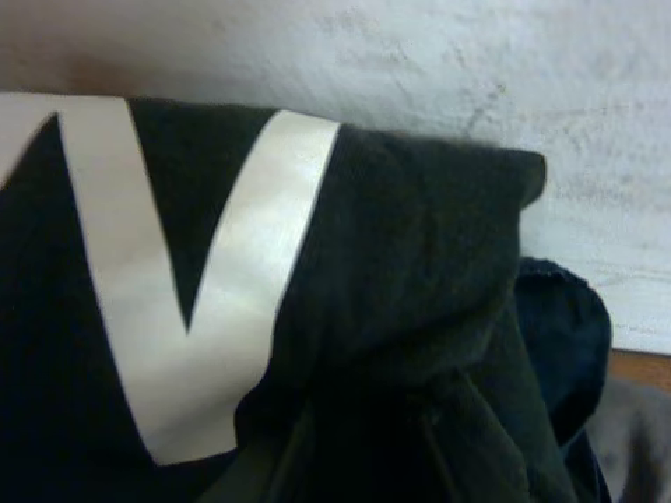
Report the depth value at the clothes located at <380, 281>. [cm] 9.0cm.
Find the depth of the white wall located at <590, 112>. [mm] 106mm.
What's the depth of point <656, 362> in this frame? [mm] 216mm.
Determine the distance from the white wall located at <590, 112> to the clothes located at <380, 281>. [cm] 6.9cm.
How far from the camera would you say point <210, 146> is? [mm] 94mm.
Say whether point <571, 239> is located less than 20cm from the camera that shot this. Yes.
